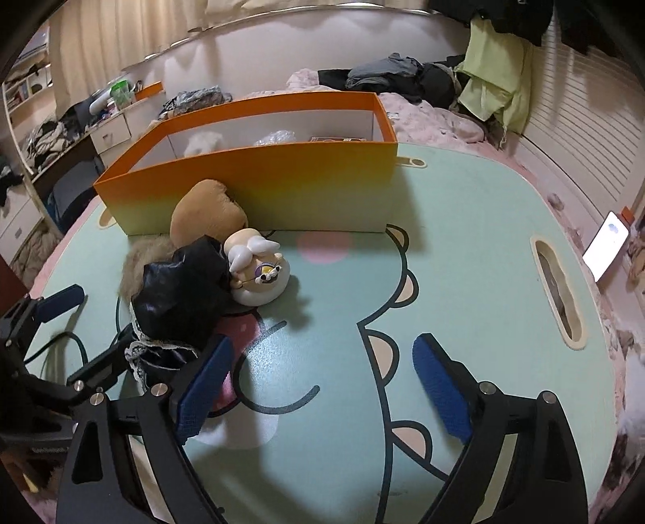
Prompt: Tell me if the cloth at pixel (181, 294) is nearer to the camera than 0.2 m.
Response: yes

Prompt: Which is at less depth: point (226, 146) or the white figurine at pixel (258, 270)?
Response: the white figurine at pixel (258, 270)

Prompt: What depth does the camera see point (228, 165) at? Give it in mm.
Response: approx. 134 mm

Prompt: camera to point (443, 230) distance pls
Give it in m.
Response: approx. 0.179 m

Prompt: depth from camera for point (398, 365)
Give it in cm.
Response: approx. 12.1 cm

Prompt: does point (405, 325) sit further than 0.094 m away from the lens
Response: yes

